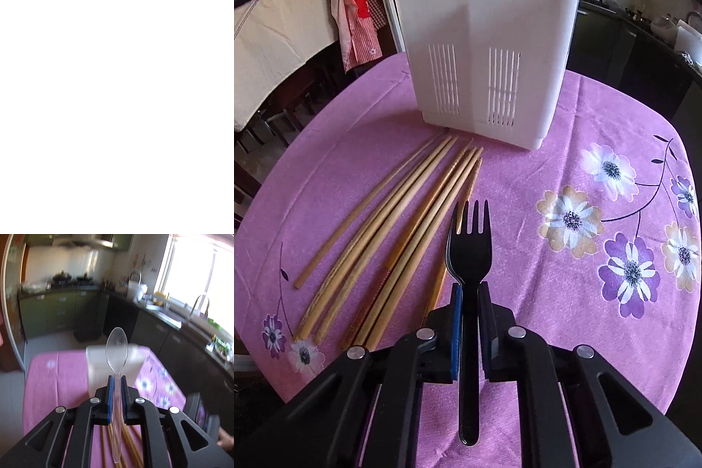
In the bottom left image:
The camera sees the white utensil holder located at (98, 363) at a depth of 22.3 cm.
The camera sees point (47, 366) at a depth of 36.6 cm.
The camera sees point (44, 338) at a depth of 154.0 cm.
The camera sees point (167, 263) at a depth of 117.0 cm.
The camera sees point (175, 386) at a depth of 42.0 cm.
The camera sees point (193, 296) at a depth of 108.4 cm.
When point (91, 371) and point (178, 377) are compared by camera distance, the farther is point (178, 377).
